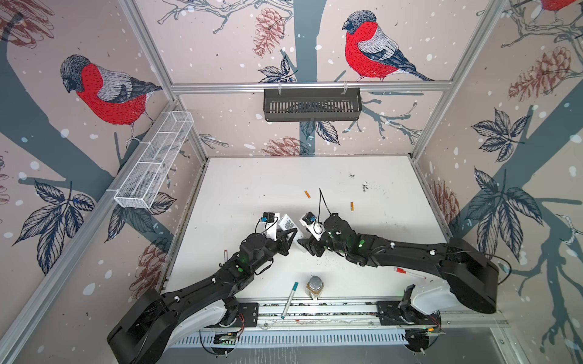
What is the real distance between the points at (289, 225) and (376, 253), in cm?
31.3
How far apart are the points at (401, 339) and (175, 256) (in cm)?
87.5
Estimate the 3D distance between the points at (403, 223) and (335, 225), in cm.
47.8
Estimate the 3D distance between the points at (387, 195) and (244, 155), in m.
0.807
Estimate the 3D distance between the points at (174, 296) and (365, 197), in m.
0.859
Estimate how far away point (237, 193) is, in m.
1.099
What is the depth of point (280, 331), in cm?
72.2
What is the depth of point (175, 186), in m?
1.040
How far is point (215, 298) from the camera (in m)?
0.560
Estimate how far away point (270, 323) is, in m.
0.737
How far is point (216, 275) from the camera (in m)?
0.580
